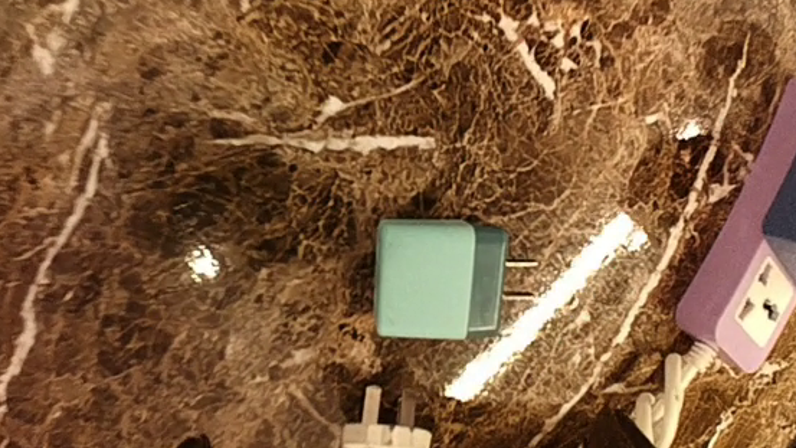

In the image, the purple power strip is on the right.
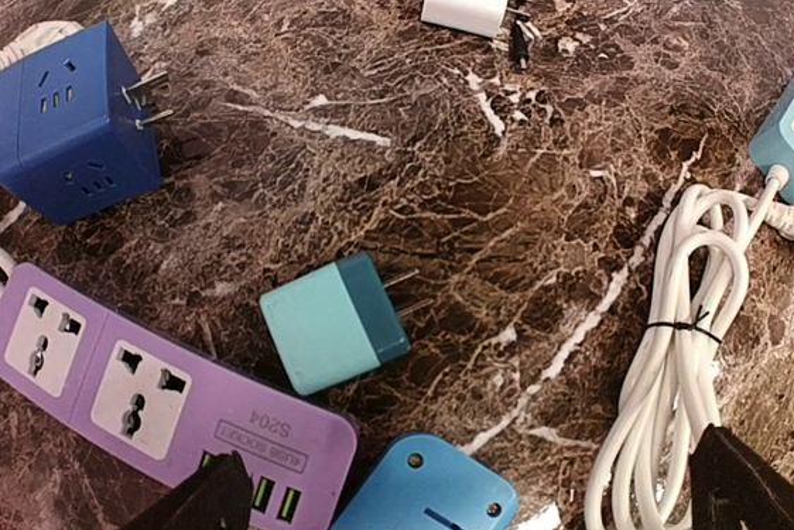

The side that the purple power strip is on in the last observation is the left.
